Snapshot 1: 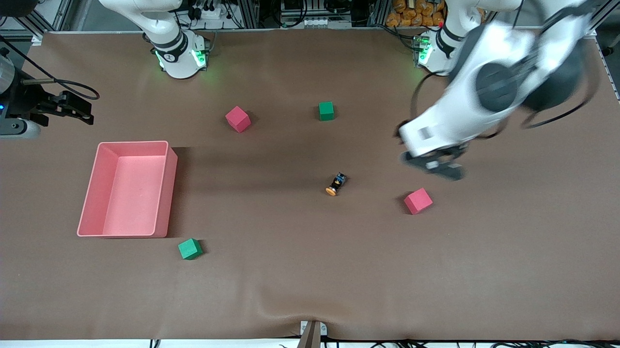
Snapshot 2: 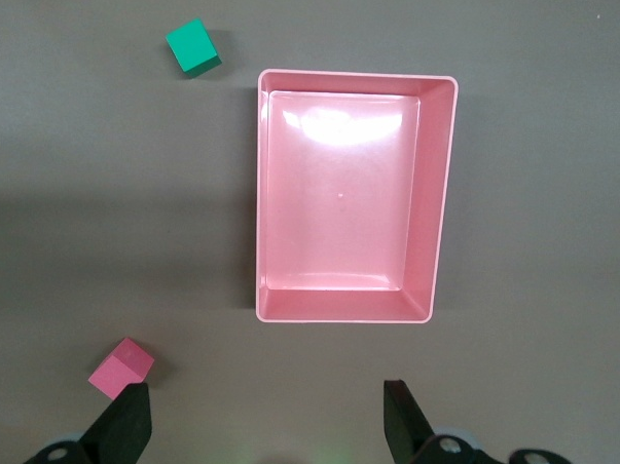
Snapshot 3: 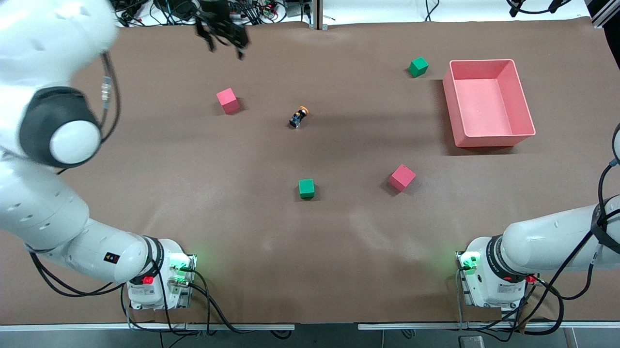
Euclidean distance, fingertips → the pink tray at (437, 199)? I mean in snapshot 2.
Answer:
427 mm
